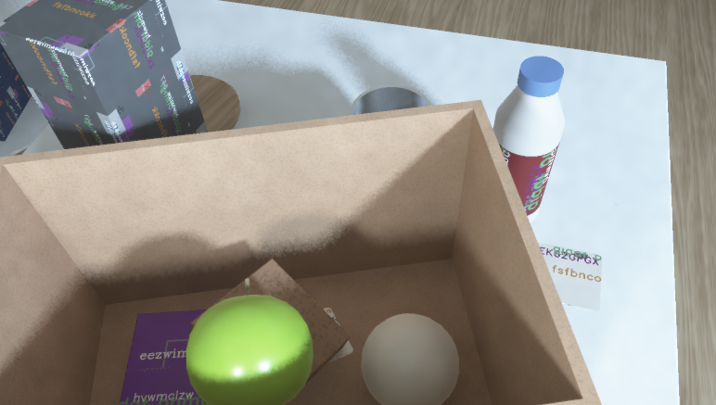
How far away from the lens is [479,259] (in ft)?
1.34

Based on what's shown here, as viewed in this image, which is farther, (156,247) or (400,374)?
(156,247)

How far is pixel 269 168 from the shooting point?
390 millimetres

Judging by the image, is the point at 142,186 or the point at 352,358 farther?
the point at 352,358

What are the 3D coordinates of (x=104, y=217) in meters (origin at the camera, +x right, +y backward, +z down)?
(-0.172, -0.406, 0.010)

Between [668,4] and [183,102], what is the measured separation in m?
2.18

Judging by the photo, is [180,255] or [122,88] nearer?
[122,88]

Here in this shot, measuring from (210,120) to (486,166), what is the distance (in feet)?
1.11

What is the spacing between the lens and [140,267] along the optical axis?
0.46 metres

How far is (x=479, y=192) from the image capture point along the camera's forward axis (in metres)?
0.39

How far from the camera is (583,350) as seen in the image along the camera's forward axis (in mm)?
449

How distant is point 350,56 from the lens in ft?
2.25

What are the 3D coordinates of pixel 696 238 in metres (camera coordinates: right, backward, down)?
(0.840, -1.490, 0.090)

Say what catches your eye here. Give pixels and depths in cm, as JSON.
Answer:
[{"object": "ball", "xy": [410, 364], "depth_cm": 37.8}, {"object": "bottle", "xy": [531, 128], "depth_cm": 43.6}]

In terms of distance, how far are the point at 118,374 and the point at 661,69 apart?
610 mm

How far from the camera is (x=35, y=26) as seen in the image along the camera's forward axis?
36.3 centimetres

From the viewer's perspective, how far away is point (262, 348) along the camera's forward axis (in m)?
0.30

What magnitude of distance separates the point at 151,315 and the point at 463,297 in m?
0.24
